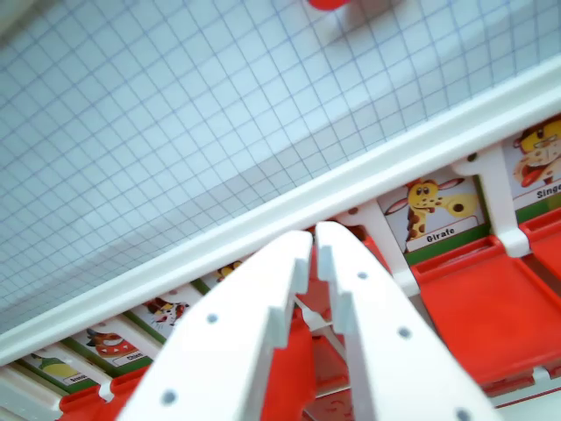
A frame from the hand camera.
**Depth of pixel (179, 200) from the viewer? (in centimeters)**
8.2 centimeters

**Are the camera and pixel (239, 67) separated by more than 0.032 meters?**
yep

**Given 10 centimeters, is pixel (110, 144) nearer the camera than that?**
yep

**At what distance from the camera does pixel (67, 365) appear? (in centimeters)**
12.5 centimeters

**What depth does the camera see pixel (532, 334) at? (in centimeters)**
6.6 centimeters

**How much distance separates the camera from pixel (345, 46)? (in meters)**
0.062 meters

